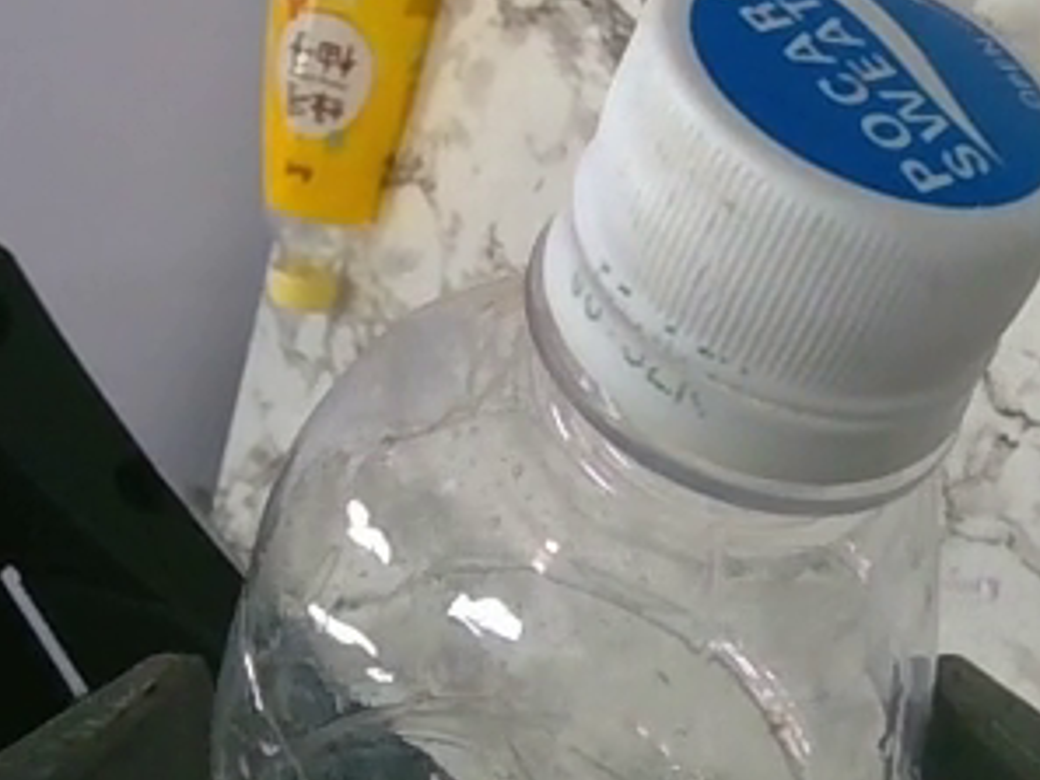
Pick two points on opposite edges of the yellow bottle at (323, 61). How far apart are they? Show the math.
Actual size: about 6.5 cm
Edge pixels: (266, 53), (418, 76)
Size in pixels = sqrt((418 - 266)^2 + (76 - 53)^2) = 154 px
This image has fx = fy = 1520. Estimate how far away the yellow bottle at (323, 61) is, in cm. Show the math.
Distance = focal length * actual size / size in pixels = 1520 * 6.5 / 154 = 64.2 cm
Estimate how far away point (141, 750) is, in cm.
12.2
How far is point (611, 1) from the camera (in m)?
0.544
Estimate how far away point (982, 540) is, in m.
0.370
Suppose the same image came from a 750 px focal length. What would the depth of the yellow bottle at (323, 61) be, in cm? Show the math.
Distance = focal length * actual size / size in pixels = 750 * 6.5 / 154 = 31.7 cm
